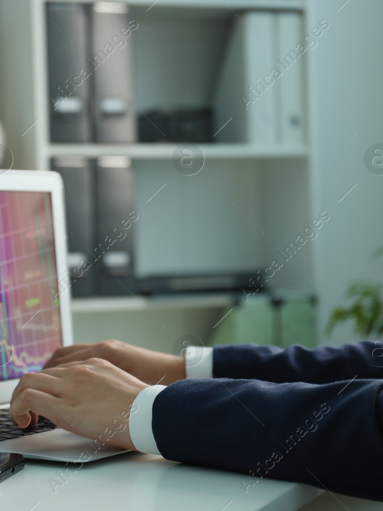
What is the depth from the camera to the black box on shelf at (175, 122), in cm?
212.5
